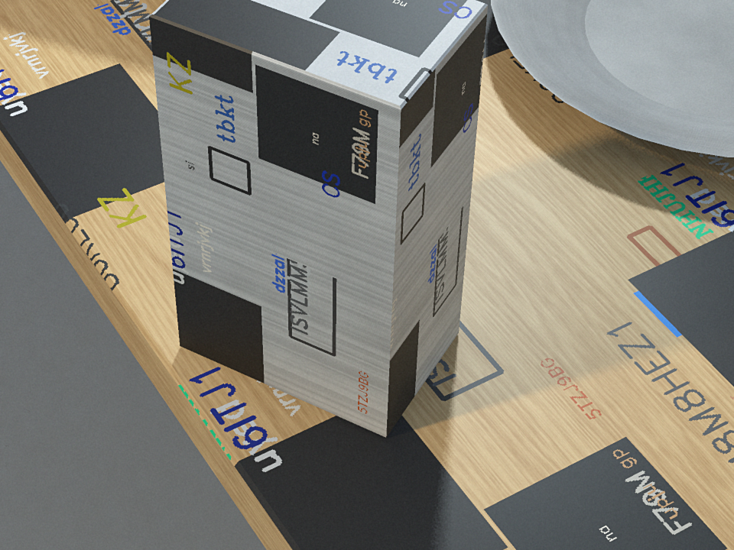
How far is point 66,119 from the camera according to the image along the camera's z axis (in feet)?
2.538

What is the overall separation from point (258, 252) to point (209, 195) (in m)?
0.028

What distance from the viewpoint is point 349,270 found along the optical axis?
1.938ft

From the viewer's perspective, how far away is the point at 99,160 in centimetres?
75.4

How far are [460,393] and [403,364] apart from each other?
4.3 cm

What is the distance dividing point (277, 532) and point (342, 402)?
58 millimetres

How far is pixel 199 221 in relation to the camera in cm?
61.6

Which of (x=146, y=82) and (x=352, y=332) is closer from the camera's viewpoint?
(x=352, y=332)

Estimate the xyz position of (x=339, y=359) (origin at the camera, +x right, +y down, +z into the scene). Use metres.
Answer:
(-0.010, 0.032, 0.628)

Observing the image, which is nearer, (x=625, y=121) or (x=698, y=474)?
(x=698, y=474)

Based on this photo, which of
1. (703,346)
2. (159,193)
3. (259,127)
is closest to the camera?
(259,127)

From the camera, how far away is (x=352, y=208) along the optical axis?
568mm

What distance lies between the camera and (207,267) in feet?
2.075

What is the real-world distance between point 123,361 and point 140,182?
92.4 cm

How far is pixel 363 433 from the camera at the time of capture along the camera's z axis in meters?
0.649

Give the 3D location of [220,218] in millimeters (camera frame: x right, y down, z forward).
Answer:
(-54, -21, 609)

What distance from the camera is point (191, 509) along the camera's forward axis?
1.528 metres
